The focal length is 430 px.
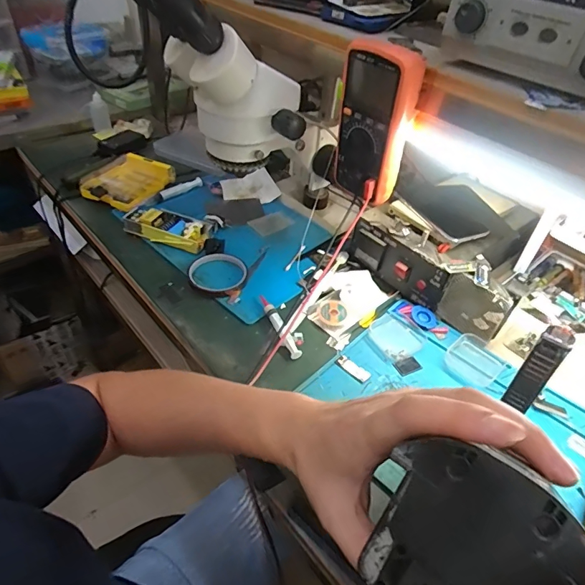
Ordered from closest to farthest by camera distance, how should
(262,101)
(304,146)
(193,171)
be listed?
(262,101) < (304,146) < (193,171)

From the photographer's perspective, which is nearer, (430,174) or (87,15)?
(430,174)

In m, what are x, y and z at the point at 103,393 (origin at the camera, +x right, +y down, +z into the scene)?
(-0.163, 0.087, 0.371)

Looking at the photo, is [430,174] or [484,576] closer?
[484,576]

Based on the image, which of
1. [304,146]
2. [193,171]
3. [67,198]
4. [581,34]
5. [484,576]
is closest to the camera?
[484,576]

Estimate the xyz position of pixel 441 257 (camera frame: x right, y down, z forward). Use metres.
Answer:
(0.201, -0.048, 0.576)

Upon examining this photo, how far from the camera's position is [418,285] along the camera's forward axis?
1.954ft

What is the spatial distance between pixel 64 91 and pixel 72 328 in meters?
0.670

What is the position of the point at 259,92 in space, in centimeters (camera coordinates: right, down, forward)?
(-3.9, -23.7, 50.6)

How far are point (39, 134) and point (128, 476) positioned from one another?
85.5 centimetres

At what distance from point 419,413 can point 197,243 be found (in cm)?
52.5

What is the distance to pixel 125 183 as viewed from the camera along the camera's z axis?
29.87 inches

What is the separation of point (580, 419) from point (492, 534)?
0.429m

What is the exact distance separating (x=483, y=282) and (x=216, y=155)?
38.4 centimetres

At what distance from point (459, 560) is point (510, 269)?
63.2 centimetres

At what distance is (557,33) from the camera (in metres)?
0.386

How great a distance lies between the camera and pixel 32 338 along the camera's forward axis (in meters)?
1.210

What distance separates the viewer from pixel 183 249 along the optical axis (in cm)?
65.8

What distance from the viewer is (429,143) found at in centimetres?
71.9

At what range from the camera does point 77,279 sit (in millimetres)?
1255

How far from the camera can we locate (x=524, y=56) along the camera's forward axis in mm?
415

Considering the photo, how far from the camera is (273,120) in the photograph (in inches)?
21.42

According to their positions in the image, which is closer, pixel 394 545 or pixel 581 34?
pixel 394 545
